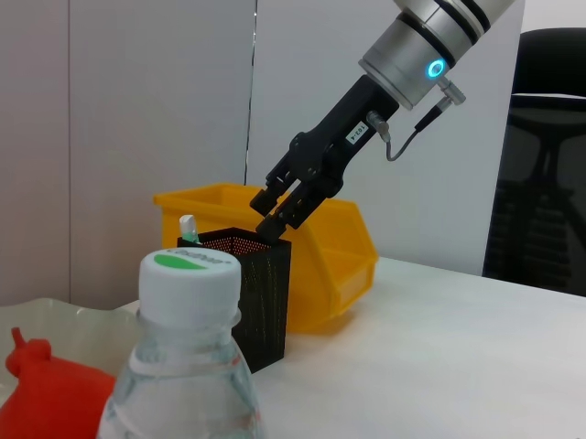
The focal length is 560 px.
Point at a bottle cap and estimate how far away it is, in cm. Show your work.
Position in the image: (188, 285)
Endpoints: (139, 288), (239, 288)
Apparent span = 239 - 139 = 100 px
Physical span ≈ 3.0 cm
Distance from the camera = focal length * physical span / apparent span = 560 * 3.0 / 100 = 16.8 cm
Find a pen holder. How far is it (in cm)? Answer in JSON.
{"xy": [259, 334], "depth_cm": 47.1}
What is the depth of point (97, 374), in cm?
35.0
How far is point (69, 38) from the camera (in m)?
0.553
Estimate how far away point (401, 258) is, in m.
0.899
